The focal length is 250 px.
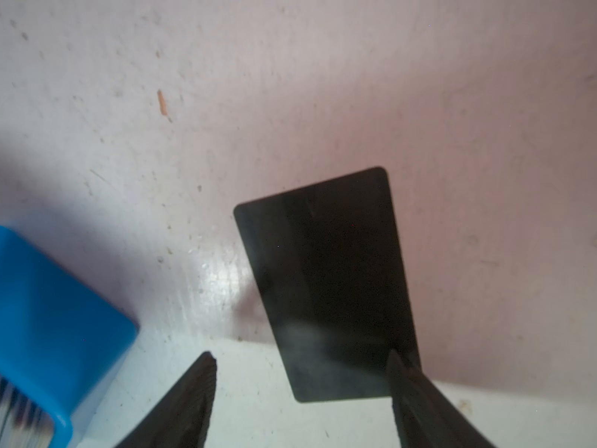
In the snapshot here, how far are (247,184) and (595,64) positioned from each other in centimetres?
9.8

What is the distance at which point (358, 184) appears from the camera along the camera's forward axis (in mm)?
80

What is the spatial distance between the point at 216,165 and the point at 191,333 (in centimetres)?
7.0

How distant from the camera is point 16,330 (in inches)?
3.14

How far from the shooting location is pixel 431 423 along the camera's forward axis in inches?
2.57

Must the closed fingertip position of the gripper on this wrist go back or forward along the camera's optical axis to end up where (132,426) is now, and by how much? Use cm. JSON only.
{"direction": "forward", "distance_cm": 4.0}

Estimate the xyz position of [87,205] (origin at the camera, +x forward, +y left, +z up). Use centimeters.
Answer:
(9.8, 8.3, 0.7)

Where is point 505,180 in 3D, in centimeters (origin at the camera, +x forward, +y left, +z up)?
(7.3, -6.0, 1.2)

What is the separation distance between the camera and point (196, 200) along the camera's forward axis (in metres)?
0.09

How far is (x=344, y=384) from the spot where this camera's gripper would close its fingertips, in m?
0.03

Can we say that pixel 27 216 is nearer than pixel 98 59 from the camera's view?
No

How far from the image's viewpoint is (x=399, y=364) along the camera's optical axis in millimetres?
85

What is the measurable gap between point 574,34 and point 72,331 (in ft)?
0.57

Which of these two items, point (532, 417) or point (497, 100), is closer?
point (497, 100)

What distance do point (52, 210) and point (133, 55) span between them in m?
0.07

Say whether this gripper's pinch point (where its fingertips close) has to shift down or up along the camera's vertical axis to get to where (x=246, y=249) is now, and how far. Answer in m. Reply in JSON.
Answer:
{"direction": "up", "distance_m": 0.041}

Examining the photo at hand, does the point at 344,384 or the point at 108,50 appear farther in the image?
the point at 344,384

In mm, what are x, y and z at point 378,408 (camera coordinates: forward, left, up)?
(105, -33, -72)

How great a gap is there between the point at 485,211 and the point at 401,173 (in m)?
0.03

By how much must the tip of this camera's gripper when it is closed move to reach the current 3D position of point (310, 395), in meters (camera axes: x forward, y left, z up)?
(0.014, -0.006, -0.020)

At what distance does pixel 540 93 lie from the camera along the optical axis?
0.07 m

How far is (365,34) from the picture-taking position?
68 millimetres

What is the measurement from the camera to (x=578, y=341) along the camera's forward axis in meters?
0.08

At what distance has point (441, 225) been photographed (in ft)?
0.26

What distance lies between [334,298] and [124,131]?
0.09 metres
